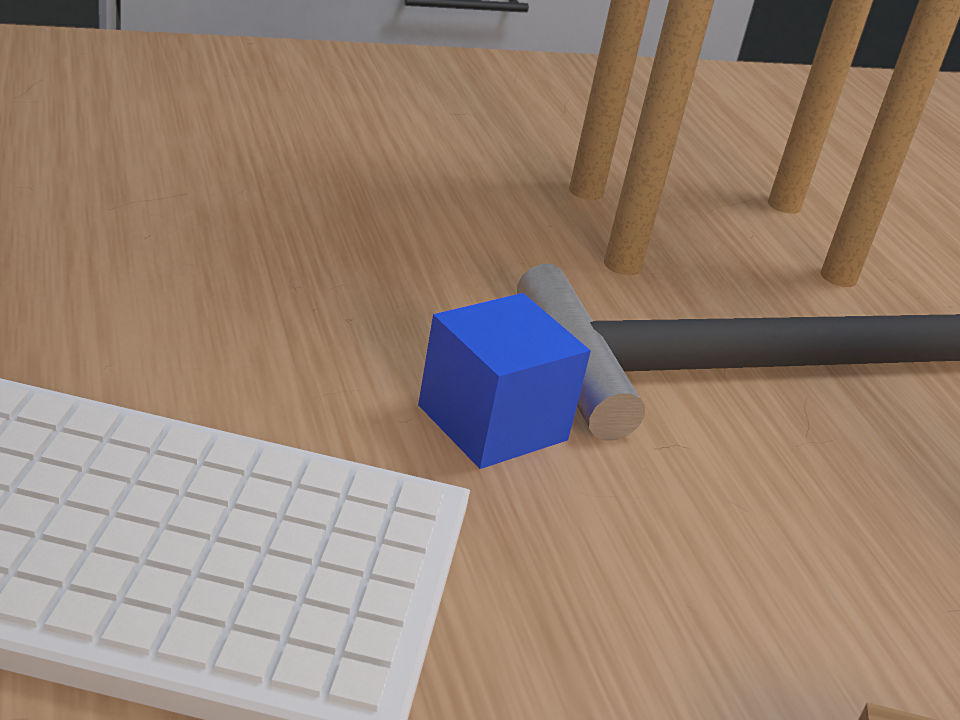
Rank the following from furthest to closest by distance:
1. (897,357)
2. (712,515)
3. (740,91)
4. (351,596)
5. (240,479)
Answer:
(740,91) → (897,357) → (712,515) → (240,479) → (351,596)

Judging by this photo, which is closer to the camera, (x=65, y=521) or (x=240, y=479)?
(x=65, y=521)

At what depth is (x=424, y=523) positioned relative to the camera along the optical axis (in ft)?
1.539

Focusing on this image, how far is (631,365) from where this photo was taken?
1.955 ft

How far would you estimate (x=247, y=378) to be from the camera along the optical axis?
0.555 metres

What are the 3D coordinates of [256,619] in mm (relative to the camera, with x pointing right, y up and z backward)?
(-75, -87, -417)

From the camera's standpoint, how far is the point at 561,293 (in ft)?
1.996

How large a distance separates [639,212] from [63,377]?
1.014 ft

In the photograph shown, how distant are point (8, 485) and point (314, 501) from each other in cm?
11.0

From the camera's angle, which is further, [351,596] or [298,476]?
[298,476]

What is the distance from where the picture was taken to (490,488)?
51.9 cm

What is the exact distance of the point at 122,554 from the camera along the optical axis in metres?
0.432

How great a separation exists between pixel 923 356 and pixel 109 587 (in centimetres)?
43.1

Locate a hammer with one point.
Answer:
[722, 346]

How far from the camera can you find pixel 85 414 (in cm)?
49.0

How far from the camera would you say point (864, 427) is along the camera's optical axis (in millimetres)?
602

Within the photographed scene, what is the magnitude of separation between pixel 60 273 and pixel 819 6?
12.854 ft

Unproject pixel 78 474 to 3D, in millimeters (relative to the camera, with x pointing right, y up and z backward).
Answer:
(-151, -43, -465)
